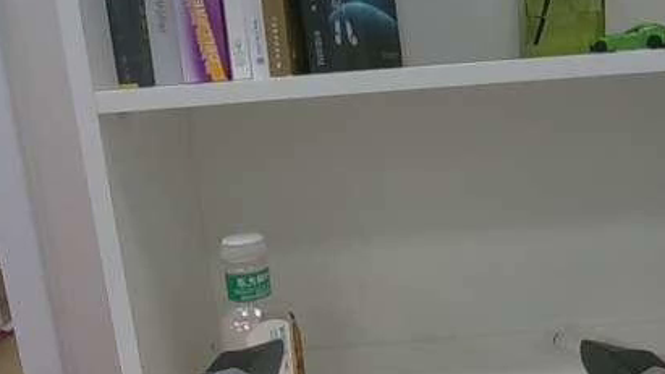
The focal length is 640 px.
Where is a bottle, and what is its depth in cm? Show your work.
Position in the image: (245, 253)
Opposite edges: (227, 291), (271, 291)
Size in the image = 271 − 227 = 44 px
Physical size ≈ 3.9 cm
Depth = focal length × physical size ÷ size in the image = 640 × 3.9 ÷ 44 = 56.7 cm
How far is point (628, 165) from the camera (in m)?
0.780
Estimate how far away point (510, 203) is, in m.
0.787
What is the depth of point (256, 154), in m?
0.768
